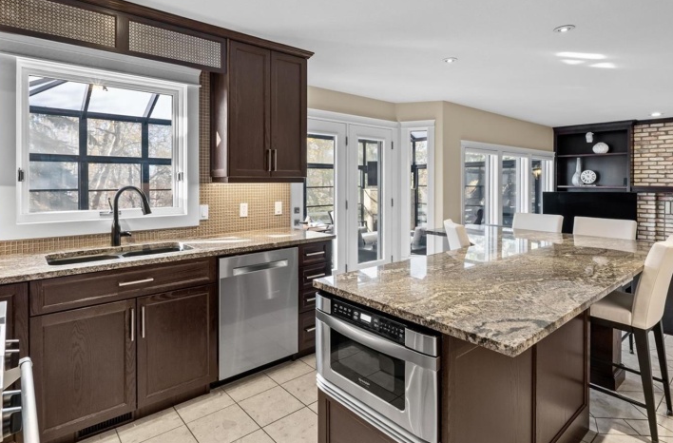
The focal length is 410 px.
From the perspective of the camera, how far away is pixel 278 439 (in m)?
2.25

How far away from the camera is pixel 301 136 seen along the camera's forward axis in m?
3.33

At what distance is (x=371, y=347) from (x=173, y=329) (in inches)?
57.2

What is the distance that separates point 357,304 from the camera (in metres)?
1.65

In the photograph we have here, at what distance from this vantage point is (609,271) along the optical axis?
6.89 ft

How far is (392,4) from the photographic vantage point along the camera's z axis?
7.71 feet

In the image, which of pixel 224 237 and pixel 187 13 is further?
pixel 224 237

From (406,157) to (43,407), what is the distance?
165 inches

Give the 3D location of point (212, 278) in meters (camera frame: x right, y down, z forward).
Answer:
(-0.79, 0.36, 2.60)

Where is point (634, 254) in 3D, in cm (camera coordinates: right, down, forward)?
(188, 21, 259)

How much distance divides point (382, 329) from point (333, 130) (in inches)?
126

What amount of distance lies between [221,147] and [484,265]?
6.47 ft

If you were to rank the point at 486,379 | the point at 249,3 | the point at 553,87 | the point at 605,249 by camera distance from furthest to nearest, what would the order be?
1. the point at 553,87
2. the point at 605,249
3. the point at 249,3
4. the point at 486,379

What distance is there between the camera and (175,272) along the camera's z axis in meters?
2.44

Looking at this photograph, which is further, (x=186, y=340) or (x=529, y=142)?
(x=529, y=142)

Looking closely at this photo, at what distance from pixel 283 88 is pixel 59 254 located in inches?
75.1

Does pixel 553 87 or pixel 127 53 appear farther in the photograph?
pixel 553 87

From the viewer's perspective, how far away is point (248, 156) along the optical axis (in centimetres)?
303

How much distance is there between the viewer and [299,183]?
3.95 meters

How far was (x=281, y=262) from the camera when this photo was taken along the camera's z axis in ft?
9.64

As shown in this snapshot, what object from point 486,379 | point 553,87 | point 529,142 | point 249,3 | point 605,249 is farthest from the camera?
point 529,142

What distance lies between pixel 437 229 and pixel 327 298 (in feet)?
11.2

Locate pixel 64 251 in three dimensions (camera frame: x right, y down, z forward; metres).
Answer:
(-1.65, 0.18, 2.45)
